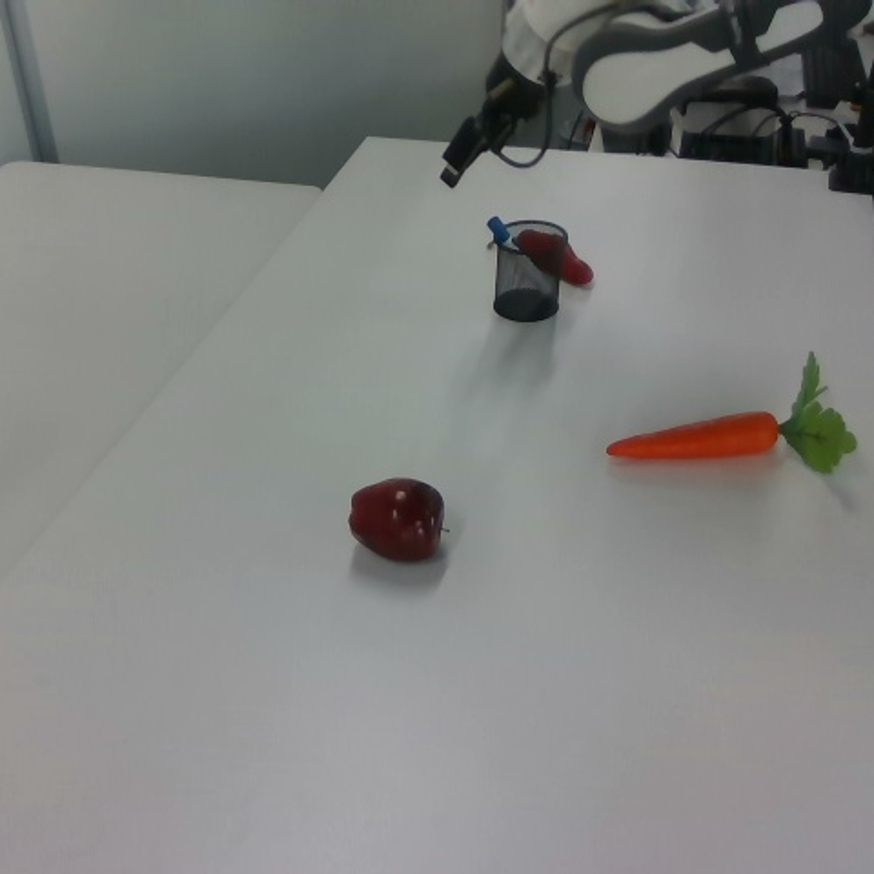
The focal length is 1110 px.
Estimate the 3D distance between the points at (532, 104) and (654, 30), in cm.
20.6
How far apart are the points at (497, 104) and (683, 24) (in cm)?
25.5
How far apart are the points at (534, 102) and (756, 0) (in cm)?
28.6
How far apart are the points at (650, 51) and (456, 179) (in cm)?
32.4
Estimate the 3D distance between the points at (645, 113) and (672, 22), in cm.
8.5
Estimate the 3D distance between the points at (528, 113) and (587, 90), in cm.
16.8
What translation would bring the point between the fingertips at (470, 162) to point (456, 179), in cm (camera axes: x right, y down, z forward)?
-2.2, 2.8, -3.7
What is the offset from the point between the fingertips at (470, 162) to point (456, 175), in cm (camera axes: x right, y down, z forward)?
-2.3, 2.5, -4.3
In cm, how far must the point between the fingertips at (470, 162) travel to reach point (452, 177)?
5.9
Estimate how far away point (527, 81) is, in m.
1.160
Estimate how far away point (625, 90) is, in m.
1.002
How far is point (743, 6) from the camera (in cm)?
92.8
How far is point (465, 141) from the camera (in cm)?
120.5
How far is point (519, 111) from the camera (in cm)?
118.7
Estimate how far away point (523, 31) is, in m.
1.118
